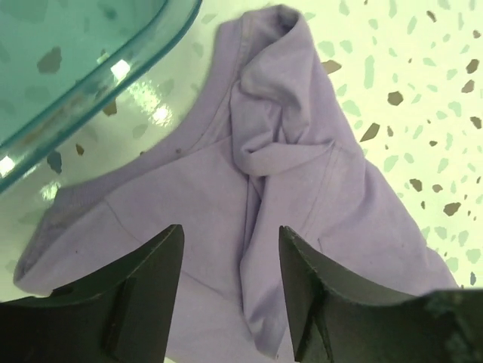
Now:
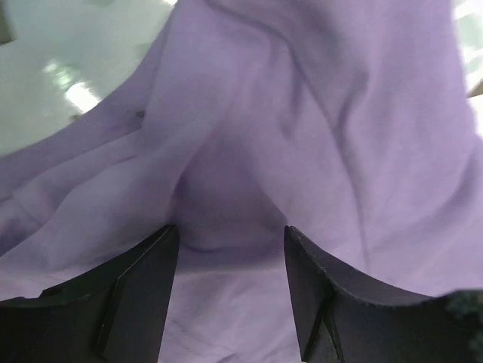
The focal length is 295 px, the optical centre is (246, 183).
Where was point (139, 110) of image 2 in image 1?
[177, 149]
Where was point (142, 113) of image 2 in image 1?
[178, 151]
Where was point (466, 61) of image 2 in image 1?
[352, 124]
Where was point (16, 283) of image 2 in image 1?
[91, 261]
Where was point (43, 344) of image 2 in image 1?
on the gripper
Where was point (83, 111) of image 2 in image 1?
[144, 151]
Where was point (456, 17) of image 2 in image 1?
[341, 103]
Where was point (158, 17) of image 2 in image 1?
[189, 103]
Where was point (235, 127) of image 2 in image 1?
[231, 157]
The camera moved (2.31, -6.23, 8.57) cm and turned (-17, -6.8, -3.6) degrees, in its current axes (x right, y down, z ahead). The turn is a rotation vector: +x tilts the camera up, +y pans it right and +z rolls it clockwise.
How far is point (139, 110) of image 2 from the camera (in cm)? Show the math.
In image 1: (177, 149)
Lens distortion: small
With the camera's turn undone = (177, 149) rotated by (17, 6.8, 3.6) degrees = (214, 52)
Disparity in x = 214 − 139 = 75 px
Pixels from centre = 214 − 246 = -32 px
Depth = (focal length × move right − pixels from centre × move ahead) / disparity = (295 × 2.31 − (-32) × 8.57) / 75 = (681.45 − (-274.24)) / 75 = 955.69 / 75 = 12.7 cm
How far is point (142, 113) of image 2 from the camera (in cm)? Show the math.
In image 1: (178, 151)
Lens distortion: small
With the camera's turn undone = (178, 151) rotated by (17, 6.8, 3.6) degrees = (215, 55)
Disparity in x = 215 − 142 = 73 px
Pixels from centre = 215 − 246 = -31 px
Depth = (focal length × move right − pixels from centre × move ahead) / disparity = (295 × 2.31 − (-31) × 8.57) / 73 = (681.45 − (-265.67)) / 73 = 947.12 / 73 = 13.0 cm
